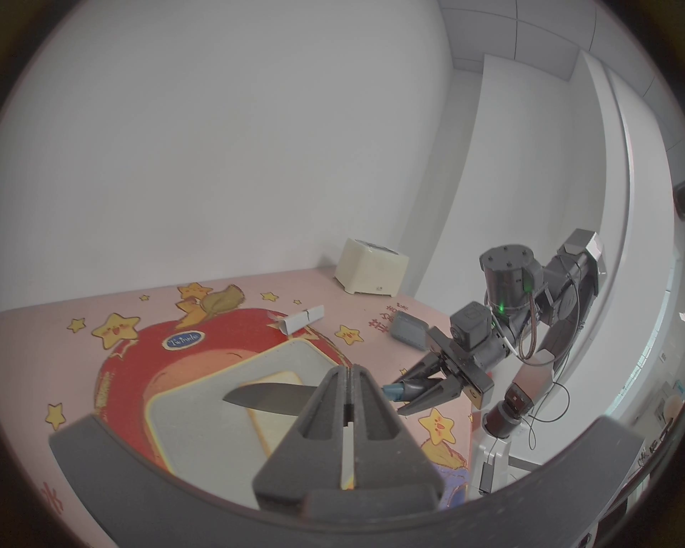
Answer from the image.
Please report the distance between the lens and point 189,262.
roughly 0.322 metres
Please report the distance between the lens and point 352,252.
roughly 0.592 metres
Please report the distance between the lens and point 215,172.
roughly 0.294 metres
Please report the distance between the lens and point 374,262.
roughly 0.576 metres
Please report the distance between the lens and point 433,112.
roughly 1.011 metres
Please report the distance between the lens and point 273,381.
roughly 0.204 metres
